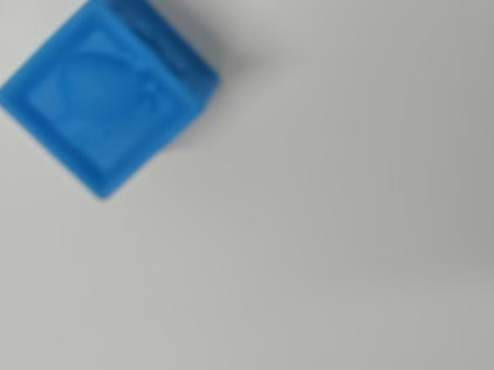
(1) Can the hand, opened 40 millimetres, get around the blue cube? True or false?
Solution: false
